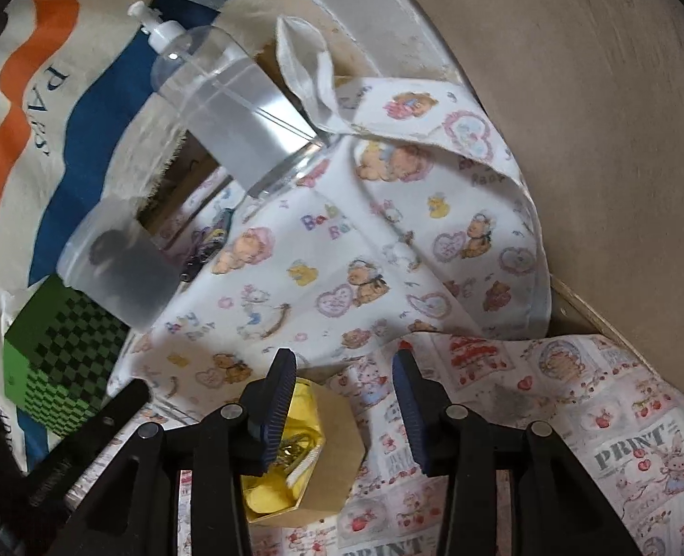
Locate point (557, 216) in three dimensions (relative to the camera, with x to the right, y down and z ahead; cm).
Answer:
(13.2, -3.8, 14.0)

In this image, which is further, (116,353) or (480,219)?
(116,353)

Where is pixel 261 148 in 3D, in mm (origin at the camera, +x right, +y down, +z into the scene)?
(-60, -95, 194)

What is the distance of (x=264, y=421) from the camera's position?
73mm

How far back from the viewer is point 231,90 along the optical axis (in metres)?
0.160

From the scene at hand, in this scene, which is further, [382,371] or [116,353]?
[116,353]

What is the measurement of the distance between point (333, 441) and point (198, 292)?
0.431 ft

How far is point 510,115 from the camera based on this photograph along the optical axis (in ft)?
0.397

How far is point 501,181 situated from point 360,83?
125mm

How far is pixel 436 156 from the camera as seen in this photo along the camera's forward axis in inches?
6.41

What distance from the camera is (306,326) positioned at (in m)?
0.212

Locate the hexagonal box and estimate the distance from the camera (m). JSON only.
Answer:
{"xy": [325, 455], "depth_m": 0.151}

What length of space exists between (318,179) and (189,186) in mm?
197

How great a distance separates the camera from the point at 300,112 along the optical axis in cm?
18.1

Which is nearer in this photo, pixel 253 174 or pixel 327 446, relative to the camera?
pixel 327 446

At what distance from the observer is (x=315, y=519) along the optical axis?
0.492ft

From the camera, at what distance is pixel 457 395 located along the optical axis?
18.1 cm

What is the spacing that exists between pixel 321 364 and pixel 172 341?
124mm
